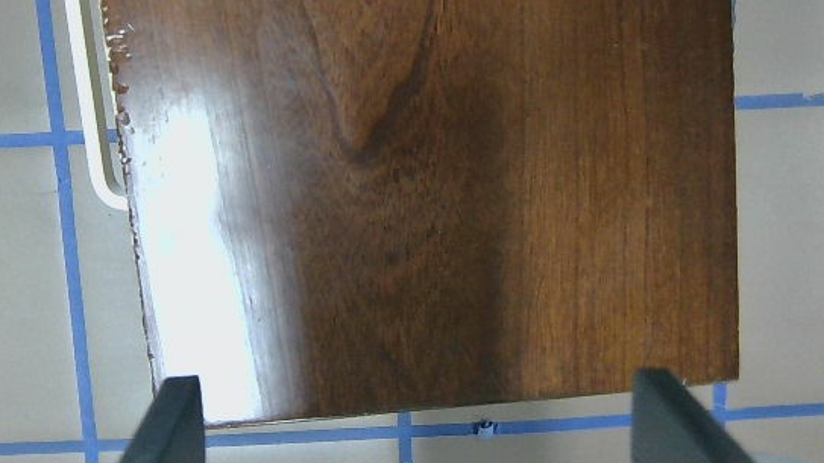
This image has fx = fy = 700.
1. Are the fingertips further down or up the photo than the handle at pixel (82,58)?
In the photo, the fingertips appear further down.
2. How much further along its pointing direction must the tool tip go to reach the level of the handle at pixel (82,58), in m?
About 0.197 m, forward only.
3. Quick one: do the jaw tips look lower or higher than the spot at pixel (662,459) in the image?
The jaw tips are higher in the image.
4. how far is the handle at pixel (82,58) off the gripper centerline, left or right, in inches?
5.9 in to the left or so.
